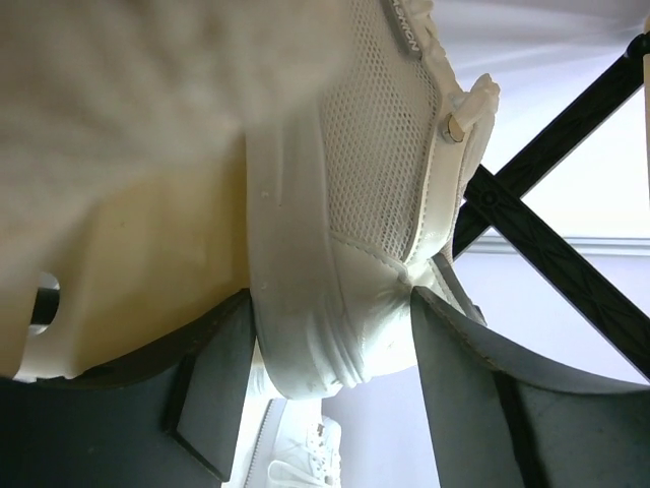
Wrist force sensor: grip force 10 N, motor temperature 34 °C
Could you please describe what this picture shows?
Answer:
A dark gripper is closed around a cream-white shoe with a mesh panel, with another white shoe lower down, a tan panel on the left and crossed black bars on the right.
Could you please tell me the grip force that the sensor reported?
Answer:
The grip force is 10 N.
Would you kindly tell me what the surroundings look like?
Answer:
It looks like an indoor space with pale, plain surfaces and a tan panel.
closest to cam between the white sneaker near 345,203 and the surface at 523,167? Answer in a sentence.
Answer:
Weighing the white sneaker near 345,203 against the surface at 523,167 for camera distance, the nearer is the white sneaker near 345,203.
